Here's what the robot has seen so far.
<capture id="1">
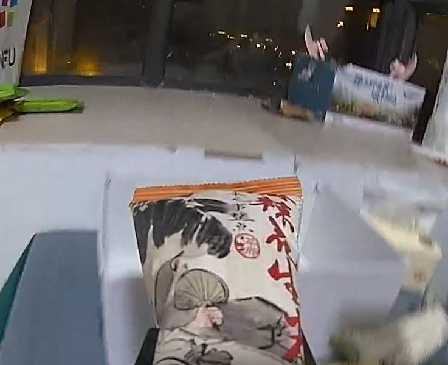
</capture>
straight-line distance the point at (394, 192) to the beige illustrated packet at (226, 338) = 447 millimeters
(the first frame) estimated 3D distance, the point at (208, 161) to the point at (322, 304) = 277 millimeters
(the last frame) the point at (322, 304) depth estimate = 313 millimeters
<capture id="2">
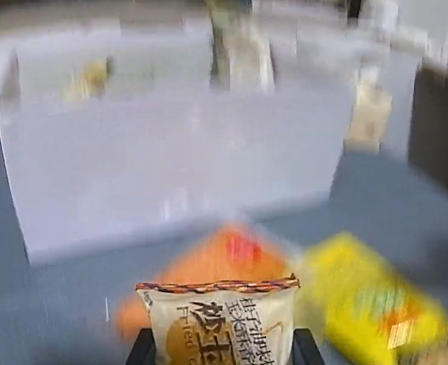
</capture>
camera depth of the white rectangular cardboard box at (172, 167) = 271 millimeters
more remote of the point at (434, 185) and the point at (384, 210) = the point at (434, 185)
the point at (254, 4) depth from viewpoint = 816 millimeters
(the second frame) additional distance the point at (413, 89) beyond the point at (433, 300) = 471 millimeters
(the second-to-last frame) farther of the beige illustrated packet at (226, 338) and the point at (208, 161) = the point at (208, 161)
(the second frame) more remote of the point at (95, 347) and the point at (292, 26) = the point at (292, 26)
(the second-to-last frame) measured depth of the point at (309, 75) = 955 millimeters
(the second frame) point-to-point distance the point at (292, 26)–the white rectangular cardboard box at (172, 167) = 453 millimeters
